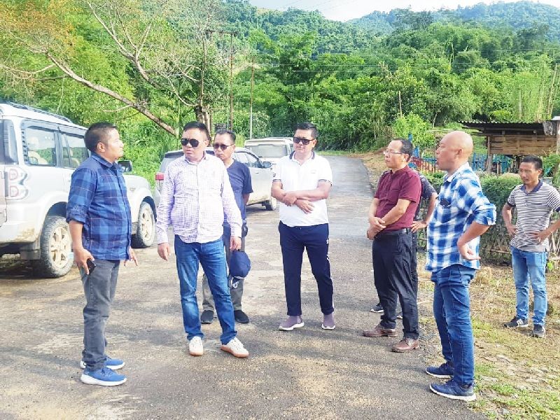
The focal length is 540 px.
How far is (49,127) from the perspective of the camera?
7.07 metres

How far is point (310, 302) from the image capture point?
612 centimetres

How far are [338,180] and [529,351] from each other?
18637 millimetres

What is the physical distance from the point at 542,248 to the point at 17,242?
5.74 m

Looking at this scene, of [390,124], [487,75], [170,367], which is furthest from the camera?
[487,75]

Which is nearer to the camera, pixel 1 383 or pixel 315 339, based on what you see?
pixel 1 383

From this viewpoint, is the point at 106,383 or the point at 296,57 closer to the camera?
the point at 106,383

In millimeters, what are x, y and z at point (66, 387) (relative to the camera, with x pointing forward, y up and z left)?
(3809, -1255, 1512)

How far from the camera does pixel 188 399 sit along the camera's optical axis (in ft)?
11.8

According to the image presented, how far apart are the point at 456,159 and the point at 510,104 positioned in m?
37.0

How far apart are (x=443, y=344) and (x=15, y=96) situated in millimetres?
19883

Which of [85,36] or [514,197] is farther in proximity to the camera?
[85,36]

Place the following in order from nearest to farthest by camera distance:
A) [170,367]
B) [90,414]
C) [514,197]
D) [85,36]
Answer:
[90,414]
[170,367]
[514,197]
[85,36]

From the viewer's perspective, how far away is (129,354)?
445 centimetres

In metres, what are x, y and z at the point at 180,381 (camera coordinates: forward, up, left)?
(3.90, -1.24, 0.72)

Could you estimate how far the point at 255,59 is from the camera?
42500 mm

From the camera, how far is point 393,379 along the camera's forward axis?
13.3 feet

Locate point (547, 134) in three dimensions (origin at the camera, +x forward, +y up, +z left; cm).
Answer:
(1543, 218, -765)

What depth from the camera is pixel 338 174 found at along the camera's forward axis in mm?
25531

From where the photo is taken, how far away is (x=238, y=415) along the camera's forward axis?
3402 mm

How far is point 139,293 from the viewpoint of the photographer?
6.39m

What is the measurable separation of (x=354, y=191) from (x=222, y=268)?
50.3ft

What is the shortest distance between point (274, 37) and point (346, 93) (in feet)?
96.4
